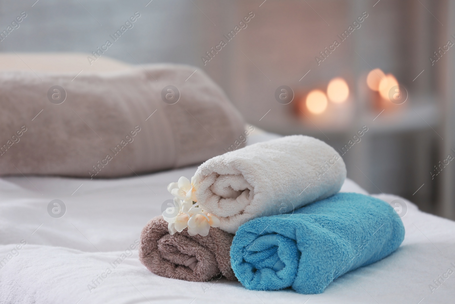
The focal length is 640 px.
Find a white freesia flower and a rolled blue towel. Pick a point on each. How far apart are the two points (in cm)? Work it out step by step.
White freesia flower: at (187, 209), depth: about 94.3 cm
Rolled blue towel: at (315, 243), depth: about 88.4 cm
Offset across the image: about 18.4 cm
Depth offset = 94.3 - 88.4 = 5.9 cm
Distance = sqrt(offset across the image^2 + depth offset^2) = sqrt(18.4^2 + 5.9^2) = 19.3 cm
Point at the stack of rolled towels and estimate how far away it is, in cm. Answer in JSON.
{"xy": [275, 221], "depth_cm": 91.0}
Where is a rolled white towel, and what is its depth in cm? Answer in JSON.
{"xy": [268, 179], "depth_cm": 92.0}
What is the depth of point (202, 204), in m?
0.95
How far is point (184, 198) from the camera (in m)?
0.95
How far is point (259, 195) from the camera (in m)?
0.92
